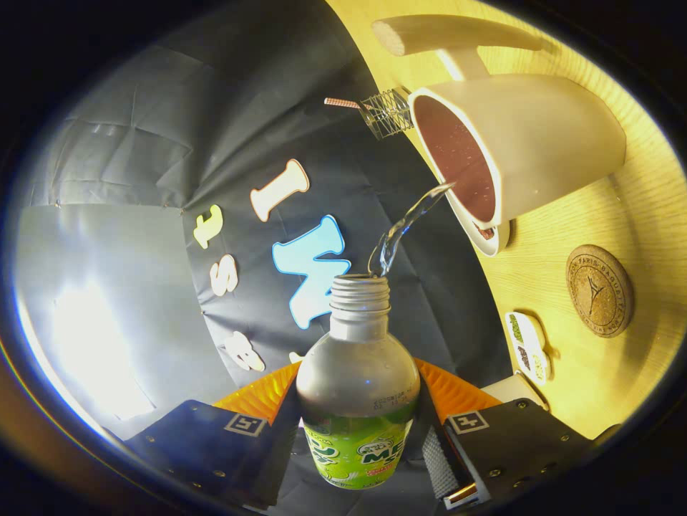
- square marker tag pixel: [245, 423]
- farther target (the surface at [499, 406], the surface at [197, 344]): the surface at [197, 344]
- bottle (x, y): [357, 387]
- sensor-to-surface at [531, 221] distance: 0.193 m
